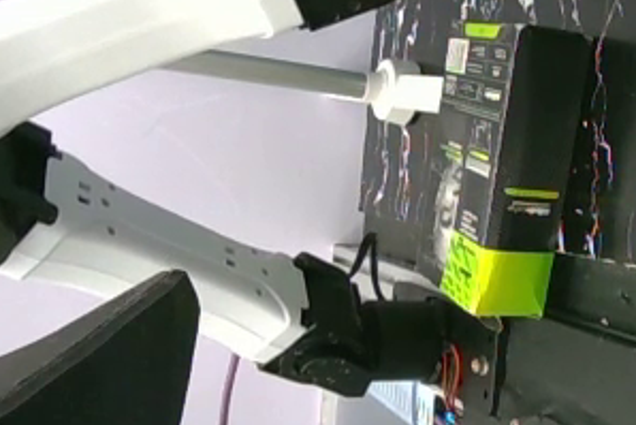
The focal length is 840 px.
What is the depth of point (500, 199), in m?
0.511
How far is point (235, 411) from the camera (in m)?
0.913
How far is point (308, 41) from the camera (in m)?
0.921
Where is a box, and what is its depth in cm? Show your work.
Position in the image: (513, 77)
Edges: (481, 315), (522, 26)
Apparent size = sqrt((522 - 481)**2 + (315 - 26)**2) = 292 px
Real size ~ 17.9 cm
Depth = focal length * real size / apparent size = 840 * 17.9 / 292 = 51.5 cm
